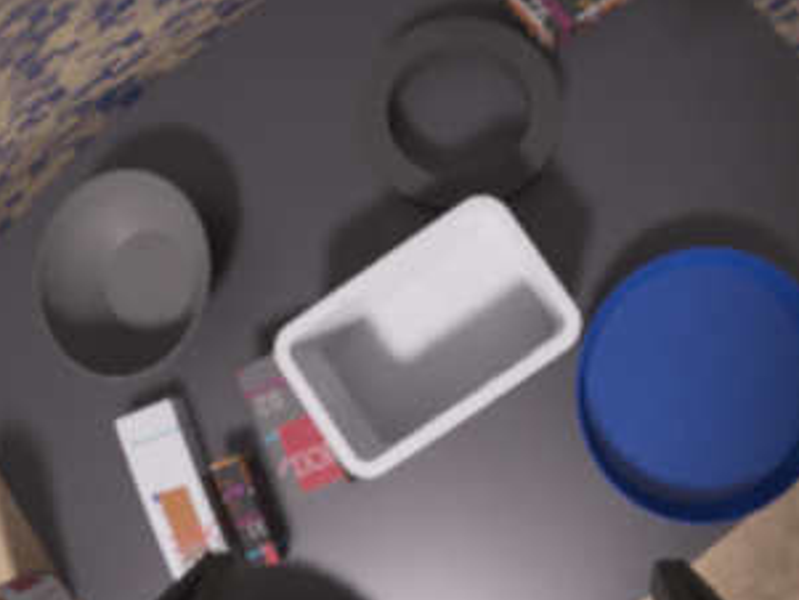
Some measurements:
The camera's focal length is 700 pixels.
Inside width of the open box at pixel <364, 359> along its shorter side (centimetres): 6.6 cm
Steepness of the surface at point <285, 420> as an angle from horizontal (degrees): 0 deg
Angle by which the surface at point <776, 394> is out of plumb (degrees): 90 deg
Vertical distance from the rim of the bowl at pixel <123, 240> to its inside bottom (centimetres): 3.7 cm
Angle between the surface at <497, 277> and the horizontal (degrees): 0 deg
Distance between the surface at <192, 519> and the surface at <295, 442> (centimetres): 8.4 cm
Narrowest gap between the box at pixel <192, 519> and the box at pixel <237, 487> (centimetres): 1.2 cm
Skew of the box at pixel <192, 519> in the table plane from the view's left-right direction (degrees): 69 deg
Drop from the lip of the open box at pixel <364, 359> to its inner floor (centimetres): 6.0 cm
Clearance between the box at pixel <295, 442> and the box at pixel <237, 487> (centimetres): 2.1 cm
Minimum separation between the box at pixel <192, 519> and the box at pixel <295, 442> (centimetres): 4.9 cm
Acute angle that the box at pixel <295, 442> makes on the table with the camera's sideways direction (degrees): 66 deg
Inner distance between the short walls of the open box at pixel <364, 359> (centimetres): 11.1 cm
